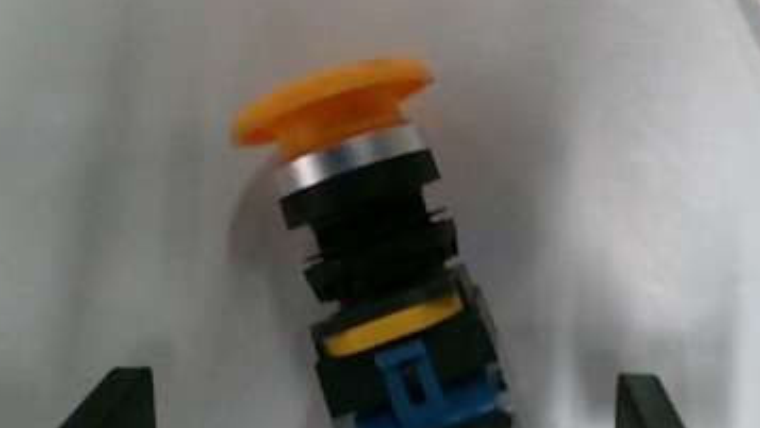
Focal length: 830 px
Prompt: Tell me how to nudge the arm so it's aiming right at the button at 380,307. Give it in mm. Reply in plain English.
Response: Centering the claw on the button at 380,307 means moving it 0 mm left and 31 mm up.

